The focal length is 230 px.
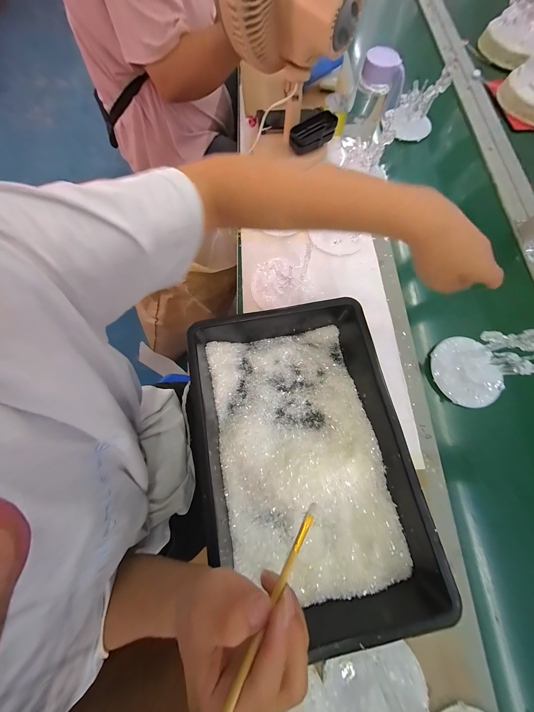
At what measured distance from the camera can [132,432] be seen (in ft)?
1.245

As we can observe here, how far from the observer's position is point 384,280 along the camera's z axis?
48.1 centimetres

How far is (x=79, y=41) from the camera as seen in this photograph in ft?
1.834

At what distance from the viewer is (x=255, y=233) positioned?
1.679 ft

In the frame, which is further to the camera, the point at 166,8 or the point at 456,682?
the point at 166,8

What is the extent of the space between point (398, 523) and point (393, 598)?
80 mm

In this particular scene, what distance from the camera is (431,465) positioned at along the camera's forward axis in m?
0.370

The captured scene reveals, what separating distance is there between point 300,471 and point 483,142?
0.971 metres

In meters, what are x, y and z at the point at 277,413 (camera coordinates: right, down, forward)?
(0.018, 0.099, 0.393)

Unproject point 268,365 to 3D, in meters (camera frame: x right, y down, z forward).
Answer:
(0.002, 0.018, 0.414)

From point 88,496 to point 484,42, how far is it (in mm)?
1509

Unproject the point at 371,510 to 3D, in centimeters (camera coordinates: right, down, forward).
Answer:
(14.9, 22.1, 32.5)

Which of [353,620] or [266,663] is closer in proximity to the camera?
[266,663]

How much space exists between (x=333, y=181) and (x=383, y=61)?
0.511 m

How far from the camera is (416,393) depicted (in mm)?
414

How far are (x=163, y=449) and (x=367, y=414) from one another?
374 millimetres

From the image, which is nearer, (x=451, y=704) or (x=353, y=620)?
(x=353, y=620)

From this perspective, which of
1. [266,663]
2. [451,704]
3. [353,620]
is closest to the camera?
[266,663]

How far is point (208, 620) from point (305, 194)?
1.196ft

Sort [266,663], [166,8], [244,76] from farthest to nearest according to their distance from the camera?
[244,76] > [166,8] > [266,663]

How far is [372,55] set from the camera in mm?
455

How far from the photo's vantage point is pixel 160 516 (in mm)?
406

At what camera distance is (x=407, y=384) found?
42.0 cm
